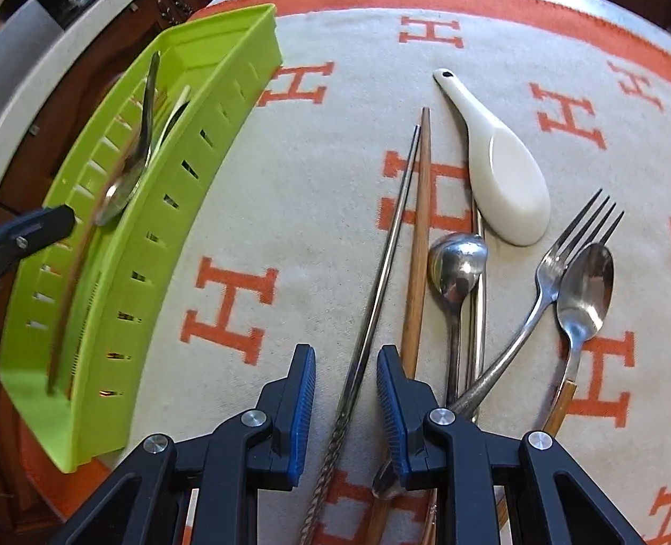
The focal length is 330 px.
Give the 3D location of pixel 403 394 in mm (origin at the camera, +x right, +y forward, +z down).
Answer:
(20, 89, 36)

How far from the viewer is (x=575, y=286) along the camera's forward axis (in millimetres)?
112

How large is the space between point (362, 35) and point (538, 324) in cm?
22.3

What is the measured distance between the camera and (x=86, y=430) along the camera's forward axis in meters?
0.108

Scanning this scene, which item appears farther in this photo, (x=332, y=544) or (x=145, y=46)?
(x=145, y=46)

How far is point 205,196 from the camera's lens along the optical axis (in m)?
0.175

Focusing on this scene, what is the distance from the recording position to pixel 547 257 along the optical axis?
124 millimetres

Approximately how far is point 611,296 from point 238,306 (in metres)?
0.180

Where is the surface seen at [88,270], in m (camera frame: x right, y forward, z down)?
(-0.173, 0.180, -0.002)

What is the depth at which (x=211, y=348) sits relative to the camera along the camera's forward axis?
0.146 meters

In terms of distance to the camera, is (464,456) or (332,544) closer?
(464,456)

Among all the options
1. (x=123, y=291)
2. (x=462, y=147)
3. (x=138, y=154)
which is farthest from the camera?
(x=138, y=154)

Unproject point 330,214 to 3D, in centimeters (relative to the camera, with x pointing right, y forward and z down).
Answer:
(-0.2, 15.4, -2.8)

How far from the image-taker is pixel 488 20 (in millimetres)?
182

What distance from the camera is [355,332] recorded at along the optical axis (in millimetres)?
134

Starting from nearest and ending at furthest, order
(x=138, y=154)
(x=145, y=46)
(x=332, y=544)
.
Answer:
(x=332, y=544) → (x=138, y=154) → (x=145, y=46)

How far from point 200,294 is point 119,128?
0.161 metres

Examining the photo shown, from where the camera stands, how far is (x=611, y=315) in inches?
4.31

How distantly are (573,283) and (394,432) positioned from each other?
0.100 metres

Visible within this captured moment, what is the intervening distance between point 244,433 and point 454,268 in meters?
0.099

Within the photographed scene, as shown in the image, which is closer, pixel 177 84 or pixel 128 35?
pixel 177 84

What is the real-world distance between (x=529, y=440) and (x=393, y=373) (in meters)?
0.049

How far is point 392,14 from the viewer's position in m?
0.200
